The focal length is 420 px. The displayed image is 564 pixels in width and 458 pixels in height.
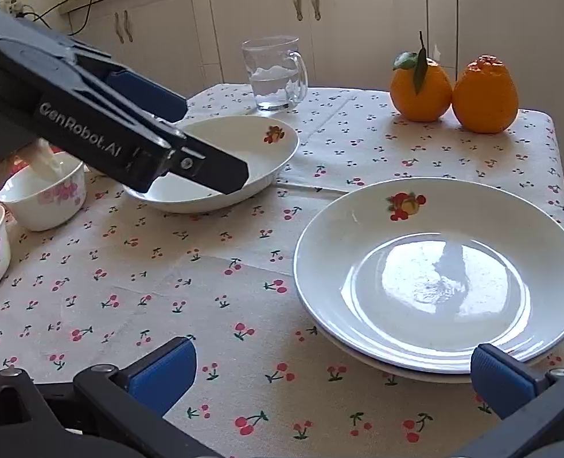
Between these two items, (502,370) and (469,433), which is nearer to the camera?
(502,370)

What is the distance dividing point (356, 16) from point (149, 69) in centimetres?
91.8

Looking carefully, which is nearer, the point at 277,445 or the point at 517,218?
the point at 277,445

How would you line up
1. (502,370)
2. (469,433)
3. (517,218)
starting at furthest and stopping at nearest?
(517,218) > (469,433) > (502,370)

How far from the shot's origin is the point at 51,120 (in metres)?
0.128

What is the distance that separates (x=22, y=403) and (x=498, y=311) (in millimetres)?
251

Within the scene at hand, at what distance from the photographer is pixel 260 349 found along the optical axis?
0.251 meters

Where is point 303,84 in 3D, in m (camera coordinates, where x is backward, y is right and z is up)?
(-0.569, 0.026, 0.200)

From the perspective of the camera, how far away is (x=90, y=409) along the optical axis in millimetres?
78

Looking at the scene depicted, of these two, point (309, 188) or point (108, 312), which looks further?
point (309, 188)

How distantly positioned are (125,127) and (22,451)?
11.3cm

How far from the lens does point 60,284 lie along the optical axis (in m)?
0.334

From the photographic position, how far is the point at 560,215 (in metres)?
0.315

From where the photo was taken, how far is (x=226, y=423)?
211 mm

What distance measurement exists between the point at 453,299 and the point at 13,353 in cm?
32.0

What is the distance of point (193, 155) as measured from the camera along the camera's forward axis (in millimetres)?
175

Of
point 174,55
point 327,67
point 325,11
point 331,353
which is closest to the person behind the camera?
point 331,353

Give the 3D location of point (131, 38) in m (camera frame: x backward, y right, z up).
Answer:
(-1.592, -0.651, 0.797)

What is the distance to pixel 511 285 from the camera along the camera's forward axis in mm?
251

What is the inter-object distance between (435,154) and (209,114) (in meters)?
0.341

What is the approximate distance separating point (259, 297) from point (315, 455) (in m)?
0.123

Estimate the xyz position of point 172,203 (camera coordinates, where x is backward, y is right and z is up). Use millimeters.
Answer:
(-357, -94, 22)

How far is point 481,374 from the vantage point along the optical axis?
10.6 centimetres
